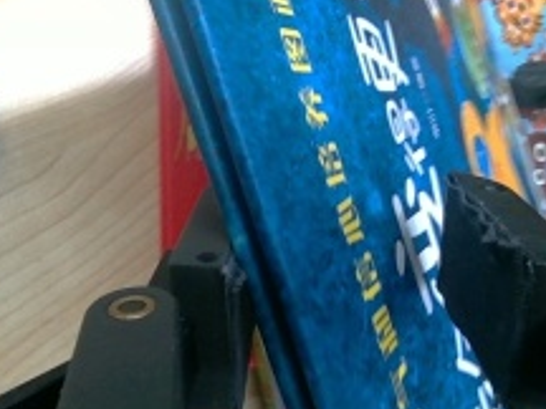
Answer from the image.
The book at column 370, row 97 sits fourteen centimetres from the camera.
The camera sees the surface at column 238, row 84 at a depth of eight centimetres.
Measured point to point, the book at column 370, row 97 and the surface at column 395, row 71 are three centimetres apart.
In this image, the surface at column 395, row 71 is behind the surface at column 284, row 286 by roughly nine centimetres.
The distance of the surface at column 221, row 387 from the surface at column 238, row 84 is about five centimetres.
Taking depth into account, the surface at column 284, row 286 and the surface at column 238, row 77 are three centimetres apart.
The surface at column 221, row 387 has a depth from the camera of eight centimetres.
